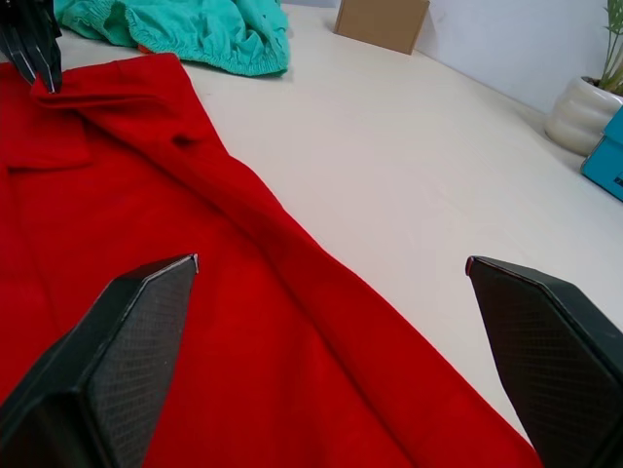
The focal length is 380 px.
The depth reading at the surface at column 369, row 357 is 0.180 m.
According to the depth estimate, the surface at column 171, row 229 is 0.220 m from the camera.
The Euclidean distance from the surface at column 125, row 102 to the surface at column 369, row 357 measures 0.247 m.
